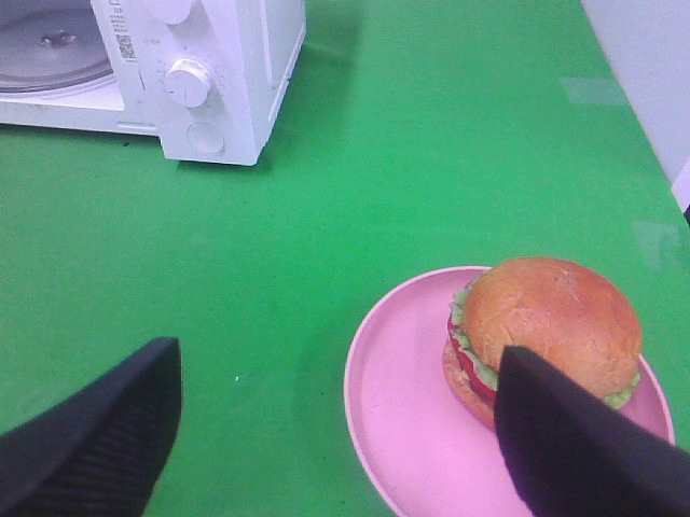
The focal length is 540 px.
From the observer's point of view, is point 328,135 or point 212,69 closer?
point 212,69

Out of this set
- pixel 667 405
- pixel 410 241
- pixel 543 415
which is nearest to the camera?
pixel 543 415

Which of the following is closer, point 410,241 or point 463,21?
point 410,241

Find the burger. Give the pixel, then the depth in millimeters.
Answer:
(539, 318), 331 millimeters

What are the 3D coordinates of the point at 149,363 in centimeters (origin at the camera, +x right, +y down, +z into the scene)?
(-3.6, 2.3, 9.9)

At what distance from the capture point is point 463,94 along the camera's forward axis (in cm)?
65.2

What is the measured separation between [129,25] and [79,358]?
264 millimetres

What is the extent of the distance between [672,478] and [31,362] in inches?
17.34

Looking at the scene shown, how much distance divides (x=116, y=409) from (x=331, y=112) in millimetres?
568

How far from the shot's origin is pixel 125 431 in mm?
88

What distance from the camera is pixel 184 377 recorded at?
401mm

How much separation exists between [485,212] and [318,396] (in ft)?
0.802

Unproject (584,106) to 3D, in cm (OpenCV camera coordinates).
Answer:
(28.1, -15.7, 63.9)

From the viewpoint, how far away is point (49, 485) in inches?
2.51

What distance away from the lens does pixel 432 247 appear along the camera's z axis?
490 millimetres

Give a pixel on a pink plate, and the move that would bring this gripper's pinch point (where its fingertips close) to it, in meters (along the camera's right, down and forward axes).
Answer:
(399, 420), offset (0.038, 0.096, 0.260)

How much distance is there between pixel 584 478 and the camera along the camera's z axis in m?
0.087

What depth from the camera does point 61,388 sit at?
1.296 ft

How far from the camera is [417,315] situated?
437 millimetres
